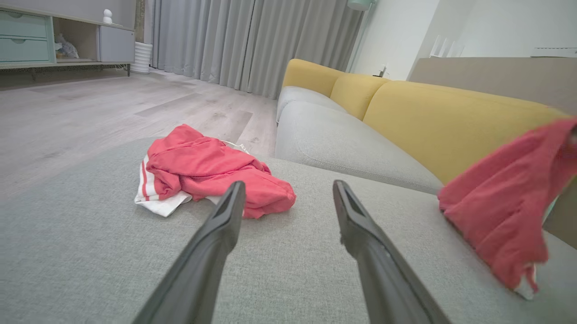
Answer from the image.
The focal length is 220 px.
(1) At what distance from the camera does the garment at <509, 203> appear?
Solution: 1 ft
(2) Given the spot at pixel <129, 89> and the spot at pixel <349, 241>, return the one closer to the camera.
Solution: The spot at pixel <349, 241>
(3) Depth check: which is nearer the camera, the spot at pixel <194, 255> or the spot at pixel <103, 57>?
Solution: The spot at pixel <194, 255>
(4) distance camera the spot at pixel <131, 82>
Solution: 7 ft
(5) Check: the spot at pixel <275, 36> nearer than 20 ft to camera? Reply YES or NO.
Solution: YES
(6) Given 10 ft, is the spot at pixel <244, 90> nearer the camera than that? Reply YES or NO.
Solution: NO
